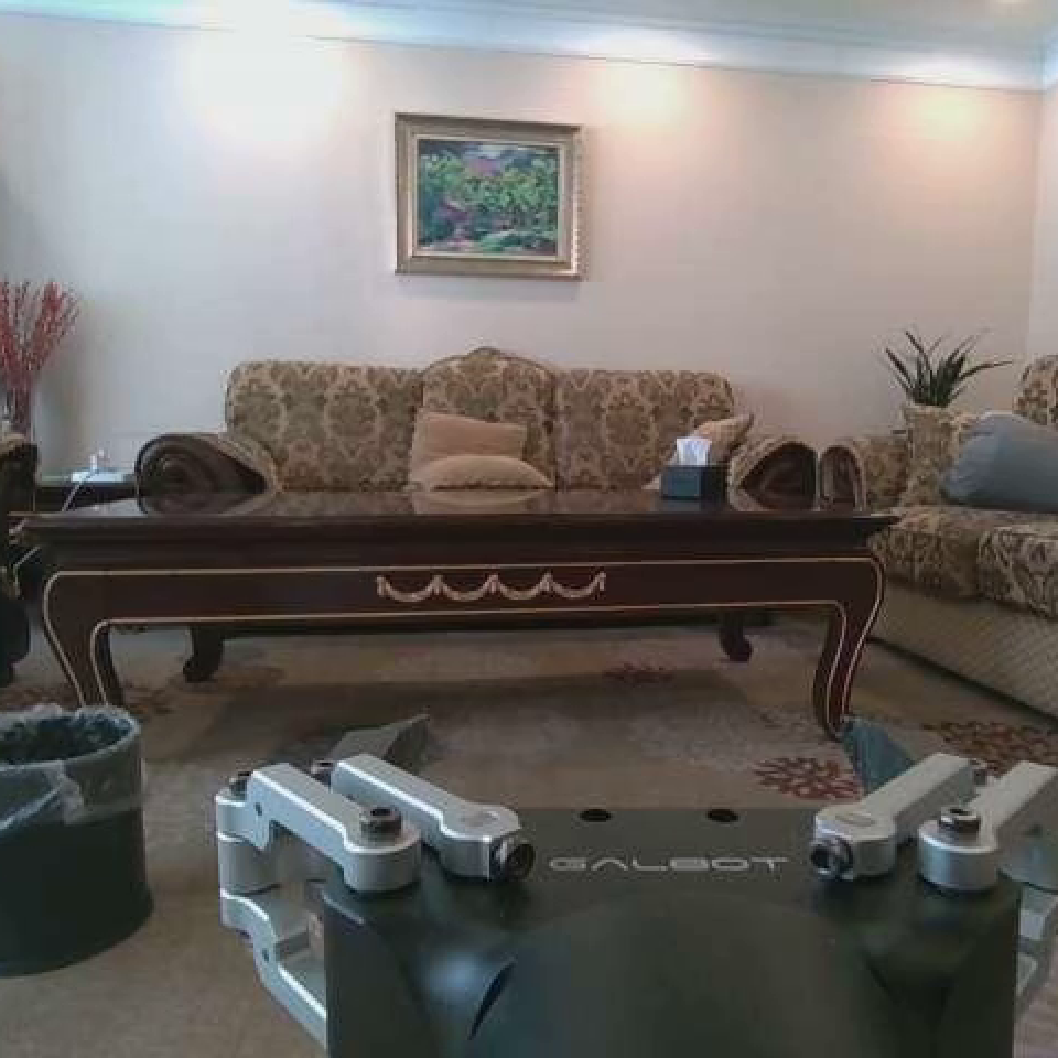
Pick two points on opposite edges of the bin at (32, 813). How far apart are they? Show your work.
True size ≈ 34.9 cm
Endpoints: (26, 711), (43, 971)
Size in the image = √((43 − 26)² + (971 − 711)²) = 261 px
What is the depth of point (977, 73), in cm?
404.4
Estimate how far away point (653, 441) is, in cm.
360.7
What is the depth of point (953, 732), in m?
1.96
